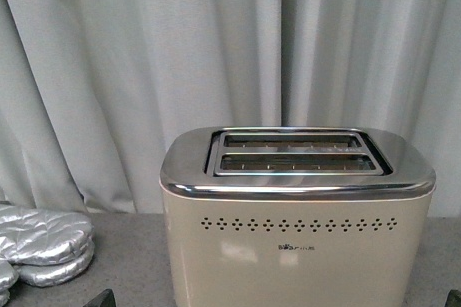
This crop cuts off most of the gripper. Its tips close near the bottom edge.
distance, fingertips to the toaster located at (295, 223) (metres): 0.24
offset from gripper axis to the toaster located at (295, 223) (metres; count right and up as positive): 0.04, -0.11
